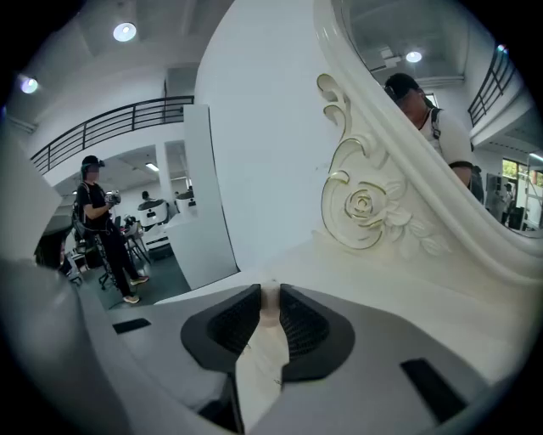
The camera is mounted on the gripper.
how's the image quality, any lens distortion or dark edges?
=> It's a wide fisheye-style view with curved distortion, black corners and a slightly soft look.
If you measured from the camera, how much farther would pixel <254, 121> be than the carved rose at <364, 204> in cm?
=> 23.6
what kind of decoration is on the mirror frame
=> It has a raised floral design with scrolls and leaves, with gold-coloured edging on parts of it.
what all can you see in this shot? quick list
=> A gripper with black fingers, an ornate white mirror frame, white walls, ceiling lights, a black railing, a standing person in dark clothes and a person in the mirror.
